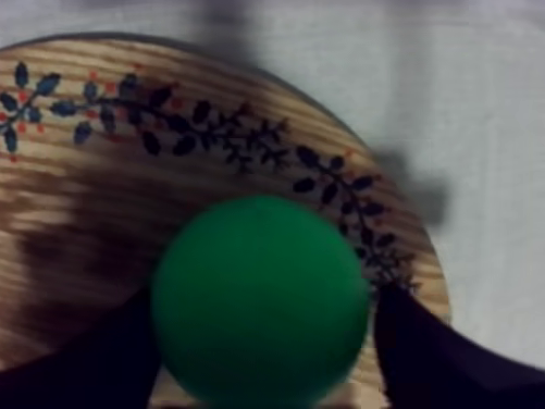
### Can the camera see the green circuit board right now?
no

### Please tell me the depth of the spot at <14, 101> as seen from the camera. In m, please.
about 0.112 meters

